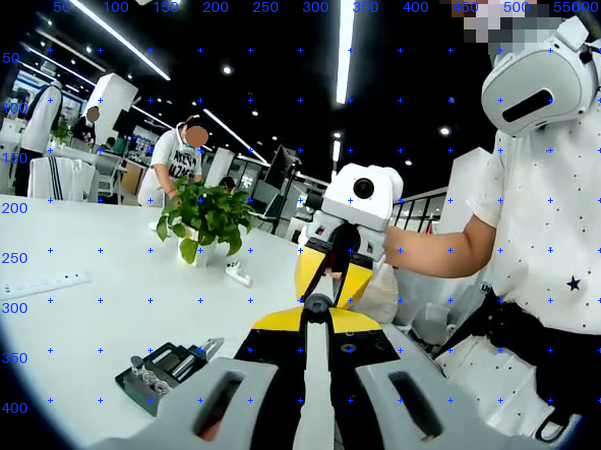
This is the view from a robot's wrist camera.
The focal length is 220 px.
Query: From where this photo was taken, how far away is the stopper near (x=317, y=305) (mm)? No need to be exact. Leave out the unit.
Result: 126
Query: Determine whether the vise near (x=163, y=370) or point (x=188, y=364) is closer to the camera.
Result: vise near (x=163, y=370)
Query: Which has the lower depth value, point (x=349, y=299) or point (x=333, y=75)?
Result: point (x=349, y=299)
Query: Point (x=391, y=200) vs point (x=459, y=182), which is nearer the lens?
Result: point (x=391, y=200)
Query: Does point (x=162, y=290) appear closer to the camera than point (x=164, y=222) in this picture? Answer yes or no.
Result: yes
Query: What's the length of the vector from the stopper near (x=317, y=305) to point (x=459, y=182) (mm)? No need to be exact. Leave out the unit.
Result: 3010
